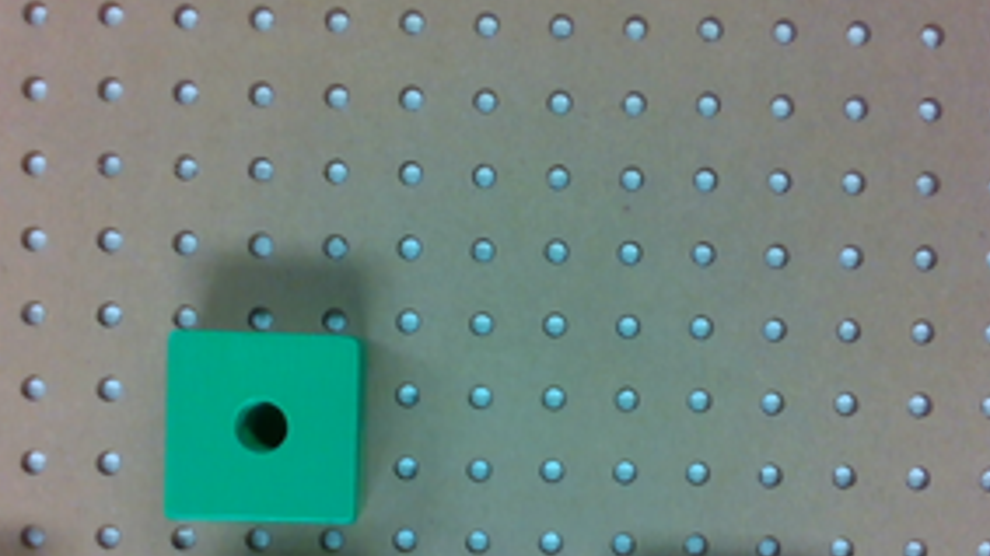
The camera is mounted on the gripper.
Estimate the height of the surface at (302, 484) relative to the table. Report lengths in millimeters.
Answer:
31 mm
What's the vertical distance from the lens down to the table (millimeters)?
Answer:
373 mm
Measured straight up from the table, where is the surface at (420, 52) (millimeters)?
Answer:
0 mm
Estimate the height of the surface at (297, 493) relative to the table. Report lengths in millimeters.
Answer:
31 mm
